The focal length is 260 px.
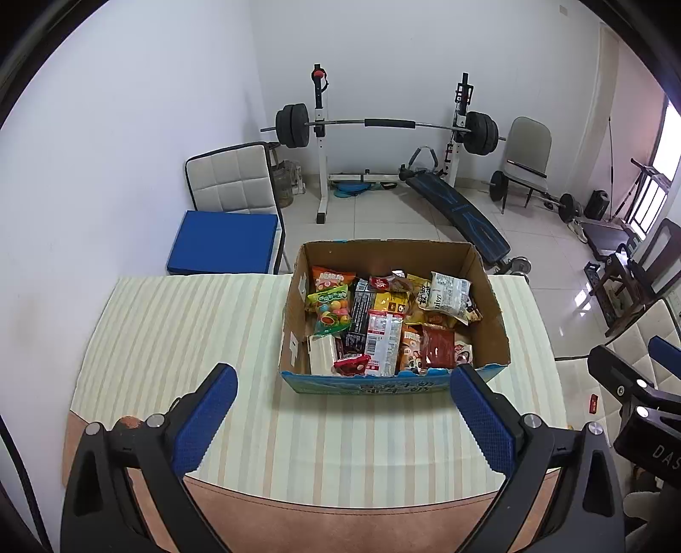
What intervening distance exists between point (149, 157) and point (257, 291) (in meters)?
0.711

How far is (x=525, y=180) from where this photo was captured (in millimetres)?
1666

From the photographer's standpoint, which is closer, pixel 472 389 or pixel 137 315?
pixel 472 389

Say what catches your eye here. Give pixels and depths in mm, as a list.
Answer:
- striped table (170, 340): 474 mm
- bench (456, 213): 1777 mm
- green candy bag (332, 311): 449 mm
- open cardboard box (294, 332): 417 mm
- barbell rack (389, 123): 1562 mm
- blue cushion (221, 247): 914 mm

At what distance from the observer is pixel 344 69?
1.402 meters

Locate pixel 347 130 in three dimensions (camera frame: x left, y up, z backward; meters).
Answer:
(-0.019, 1.281, -1.807)

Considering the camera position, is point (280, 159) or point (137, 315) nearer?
point (137, 315)

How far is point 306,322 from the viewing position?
0.488 meters

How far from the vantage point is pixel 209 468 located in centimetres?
31.9

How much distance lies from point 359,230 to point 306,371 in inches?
60.33

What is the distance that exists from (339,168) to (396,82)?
3.009ft

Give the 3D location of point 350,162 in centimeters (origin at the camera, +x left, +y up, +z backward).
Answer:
(-4.6, 109.3, -203.4)

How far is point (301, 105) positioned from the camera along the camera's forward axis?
1.369 meters

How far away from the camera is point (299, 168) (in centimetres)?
193.6

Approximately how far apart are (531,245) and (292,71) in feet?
7.745

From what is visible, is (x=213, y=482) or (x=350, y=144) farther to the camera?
(x=350, y=144)

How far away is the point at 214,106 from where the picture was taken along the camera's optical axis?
983mm

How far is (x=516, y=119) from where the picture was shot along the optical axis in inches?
59.07
